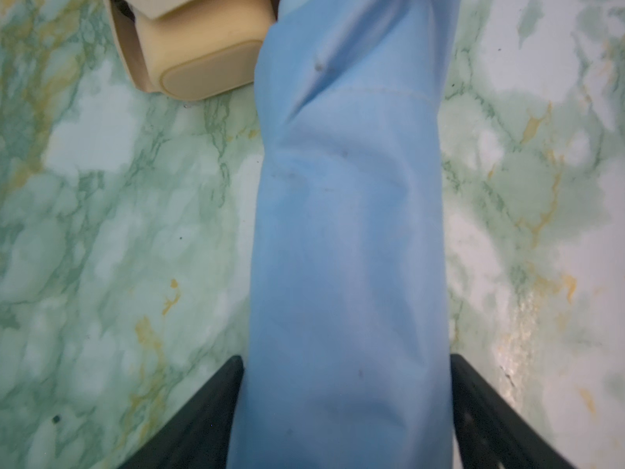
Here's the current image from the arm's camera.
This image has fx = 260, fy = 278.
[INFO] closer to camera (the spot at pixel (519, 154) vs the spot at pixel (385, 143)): the spot at pixel (385, 143)
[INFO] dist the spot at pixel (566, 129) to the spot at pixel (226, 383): 15.7 cm
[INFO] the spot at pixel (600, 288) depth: 9.1 cm
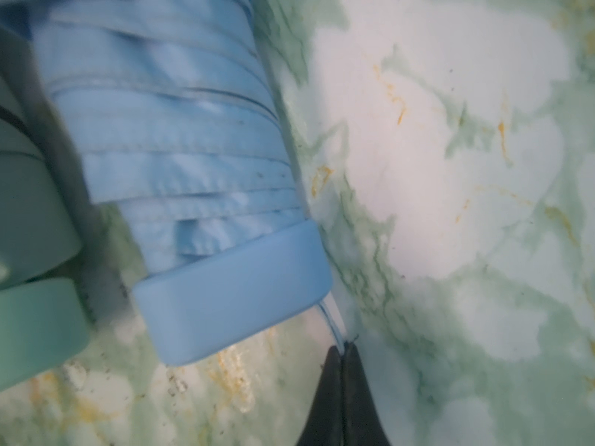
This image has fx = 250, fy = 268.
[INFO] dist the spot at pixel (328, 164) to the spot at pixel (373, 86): 3.3 cm
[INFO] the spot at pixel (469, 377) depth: 9.2 cm
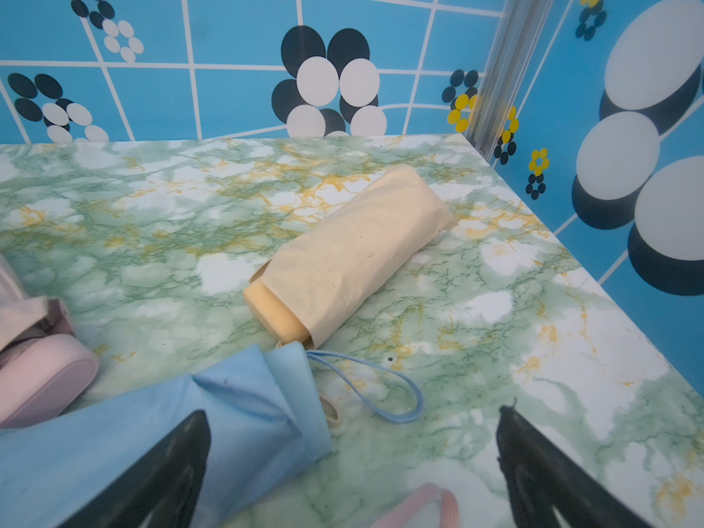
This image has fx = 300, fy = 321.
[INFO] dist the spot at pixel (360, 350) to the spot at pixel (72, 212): 28.4 cm
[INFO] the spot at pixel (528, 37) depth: 39.6 cm
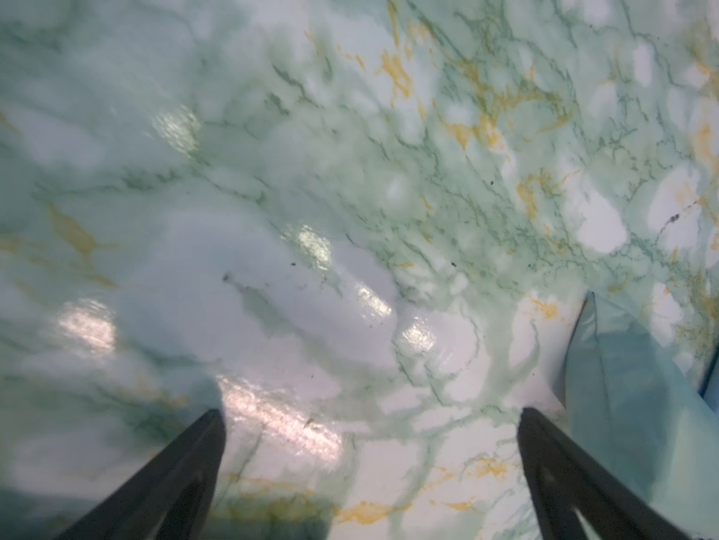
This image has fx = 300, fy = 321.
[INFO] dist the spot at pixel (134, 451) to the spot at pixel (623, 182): 22.0 cm
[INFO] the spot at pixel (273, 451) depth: 11.1 cm
